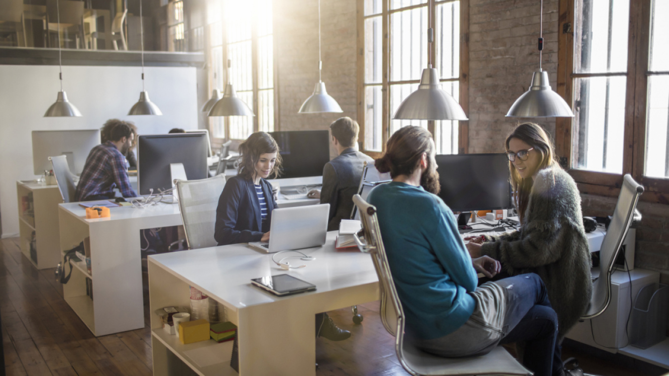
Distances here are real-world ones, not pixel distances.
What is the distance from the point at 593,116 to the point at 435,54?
164 centimetres

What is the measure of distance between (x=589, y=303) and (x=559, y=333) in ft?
0.70

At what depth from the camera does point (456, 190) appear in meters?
3.34

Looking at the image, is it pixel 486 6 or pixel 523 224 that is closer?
pixel 523 224

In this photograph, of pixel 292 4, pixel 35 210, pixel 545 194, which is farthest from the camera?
pixel 292 4

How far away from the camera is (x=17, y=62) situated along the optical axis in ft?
23.3

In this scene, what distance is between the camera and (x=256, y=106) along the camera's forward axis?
8.18 metres

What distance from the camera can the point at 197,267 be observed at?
2402 mm

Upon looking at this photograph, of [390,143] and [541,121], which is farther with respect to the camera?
[541,121]

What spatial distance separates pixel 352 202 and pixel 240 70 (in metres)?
5.57

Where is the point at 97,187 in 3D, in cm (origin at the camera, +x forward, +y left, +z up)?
(460, 195, 0)

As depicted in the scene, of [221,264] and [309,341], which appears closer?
[309,341]

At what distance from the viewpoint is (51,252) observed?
5152 millimetres

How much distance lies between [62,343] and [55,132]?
283cm

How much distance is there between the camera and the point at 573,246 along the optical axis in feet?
7.90

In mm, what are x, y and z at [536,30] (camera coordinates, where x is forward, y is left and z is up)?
(3857, -1394, 1088)

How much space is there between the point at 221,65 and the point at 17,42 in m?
2.96

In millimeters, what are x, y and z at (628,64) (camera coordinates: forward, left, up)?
(3400, -1792, 753)

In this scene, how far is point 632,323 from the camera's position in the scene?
3.14 meters

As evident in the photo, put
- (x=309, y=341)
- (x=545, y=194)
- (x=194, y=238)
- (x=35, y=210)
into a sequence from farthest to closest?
(x=35, y=210) > (x=194, y=238) > (x=545, y=194) > (x=309, y=341)

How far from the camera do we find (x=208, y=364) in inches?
88.3

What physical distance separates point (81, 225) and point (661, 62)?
4.08 meters

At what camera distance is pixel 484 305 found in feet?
6.49
